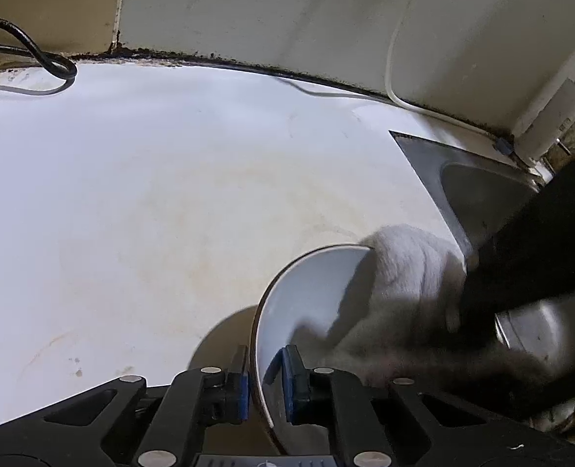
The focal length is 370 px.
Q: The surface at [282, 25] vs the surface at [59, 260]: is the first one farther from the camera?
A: yes
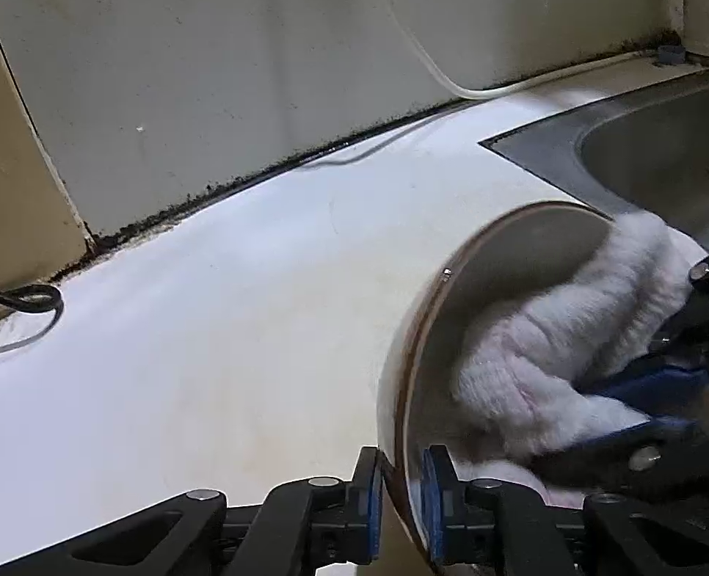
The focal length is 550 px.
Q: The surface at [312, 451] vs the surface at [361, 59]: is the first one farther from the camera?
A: no
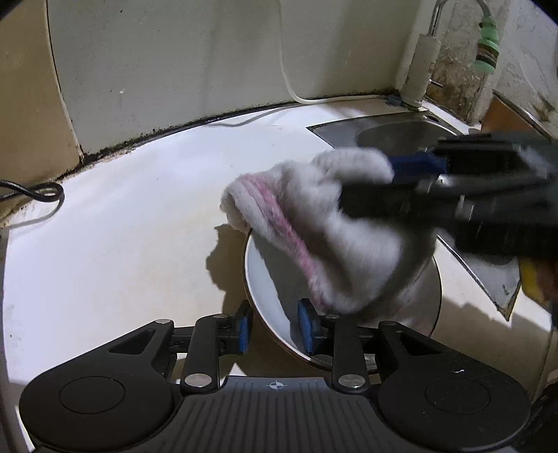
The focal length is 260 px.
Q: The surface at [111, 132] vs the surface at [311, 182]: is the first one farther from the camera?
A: yes
